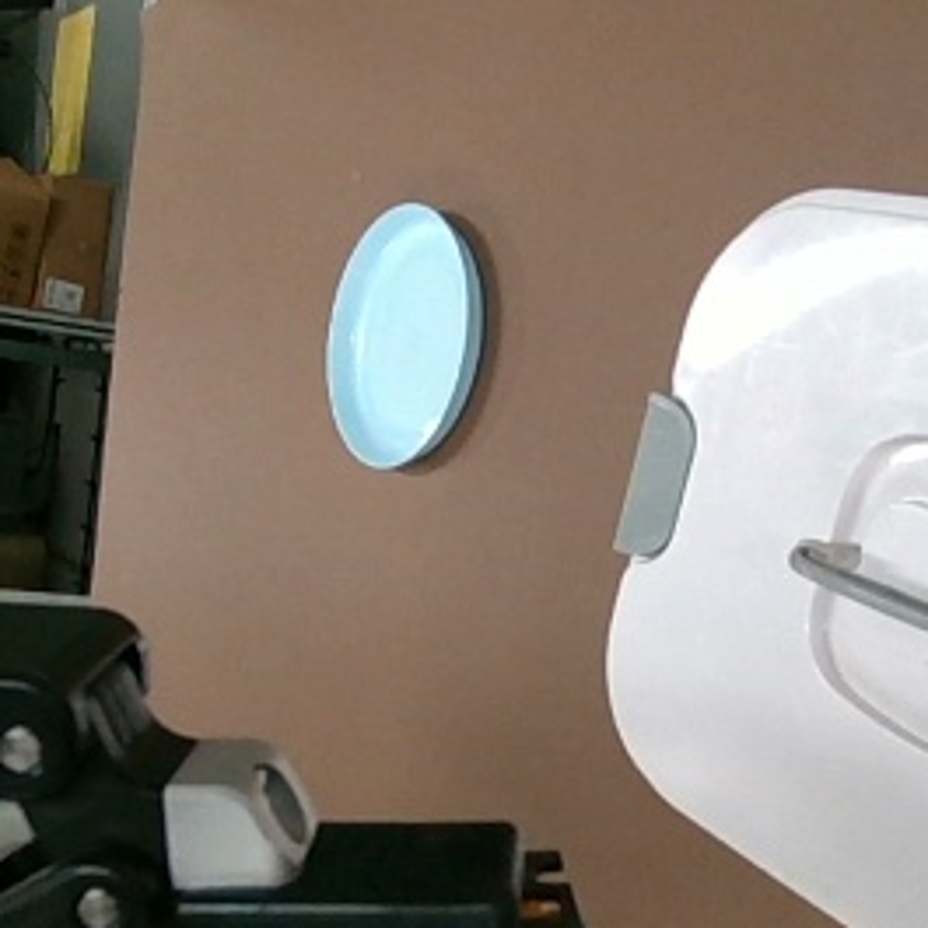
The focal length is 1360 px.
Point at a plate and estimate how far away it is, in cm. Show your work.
Location: (404, 316)
Opposite edges: (391, 466), (420, 208)
Apparent size = sqrt((420 - 391)**2 + (466 - 208)**2) = 260 px
Actual size ~ 18.2 cm
Depth = focal length * actual size / apparent size = 1360 * 18.2 / 260 = 95.2 cm
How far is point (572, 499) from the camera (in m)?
0.833
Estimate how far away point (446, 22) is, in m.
0.963
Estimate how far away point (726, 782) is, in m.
0.504
